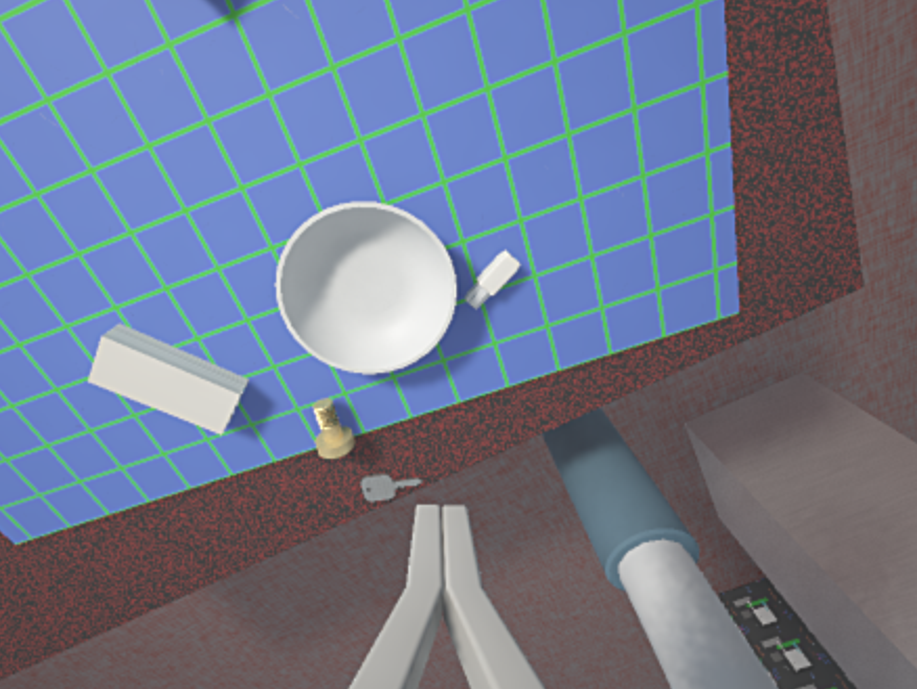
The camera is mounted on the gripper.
Tool tip moves 0.1 m along its heading. Still short of the plug at (x=493, y=279) afterwards? Format: JSON
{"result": true}
Estimate the distance from the fingertips to the block at (x=166, y=378). (in metres) Format: JSON
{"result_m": 0.28}
Let me know the depth of the bowl at (x=365, y=287). (in metres) Format: JSON
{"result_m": 0.33}
Could you tell me how far to the left or right the bolt at (x=333, y=434) is from the fingers (metres)? Format: JSON Use signs: + is right.
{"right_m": -0.08}
How far must the arm move sideways so the gripper is aligned with the bowl at (x=365, y=287) (metres)? Format: JSON Count right as positive.
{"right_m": -0.05}
